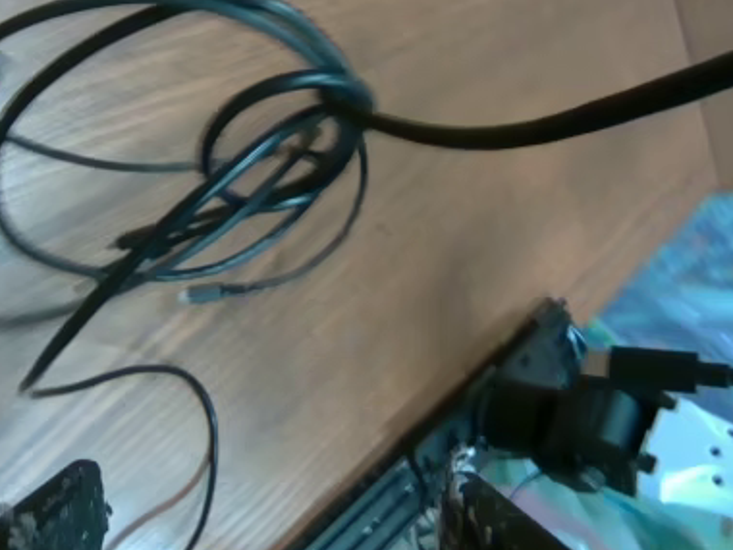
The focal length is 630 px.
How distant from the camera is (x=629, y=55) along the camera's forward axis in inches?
30.56

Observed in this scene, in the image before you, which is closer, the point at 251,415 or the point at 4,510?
the point at 4,510

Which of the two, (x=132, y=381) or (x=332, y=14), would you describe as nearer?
(x=132, y=381)

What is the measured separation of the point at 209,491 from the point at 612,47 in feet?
2.14

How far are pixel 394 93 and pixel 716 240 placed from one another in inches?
26.41

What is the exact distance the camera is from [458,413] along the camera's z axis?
0.56 metres

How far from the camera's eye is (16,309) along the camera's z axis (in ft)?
1.15

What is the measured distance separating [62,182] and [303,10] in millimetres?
231

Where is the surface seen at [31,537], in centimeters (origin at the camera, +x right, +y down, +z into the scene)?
(-3.7, 2.9, 6.4)

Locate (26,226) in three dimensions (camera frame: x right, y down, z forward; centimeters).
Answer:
(-20.4, -2.9, 35.2)

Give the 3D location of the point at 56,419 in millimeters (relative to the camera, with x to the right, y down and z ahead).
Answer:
(-191, 90, 365)

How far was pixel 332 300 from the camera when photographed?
50.1cm

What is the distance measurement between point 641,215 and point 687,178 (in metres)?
0.13

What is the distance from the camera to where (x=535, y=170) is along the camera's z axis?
665 mm

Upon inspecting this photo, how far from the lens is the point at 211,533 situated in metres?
0.43

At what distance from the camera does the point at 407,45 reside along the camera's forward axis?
55.0 cm

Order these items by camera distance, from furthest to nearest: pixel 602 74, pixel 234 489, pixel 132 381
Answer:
pixel 602 74 → pixel 234 489 → pixel 132 381

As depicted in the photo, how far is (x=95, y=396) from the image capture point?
0.38 meters

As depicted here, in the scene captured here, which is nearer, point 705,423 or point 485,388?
point 705,423

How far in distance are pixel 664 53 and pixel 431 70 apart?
414mm

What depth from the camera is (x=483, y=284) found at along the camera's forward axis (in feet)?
2.03

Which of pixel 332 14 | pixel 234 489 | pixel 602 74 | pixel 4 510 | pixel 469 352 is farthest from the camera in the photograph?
pixel 602 74

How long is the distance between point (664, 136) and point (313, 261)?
0.56 metres
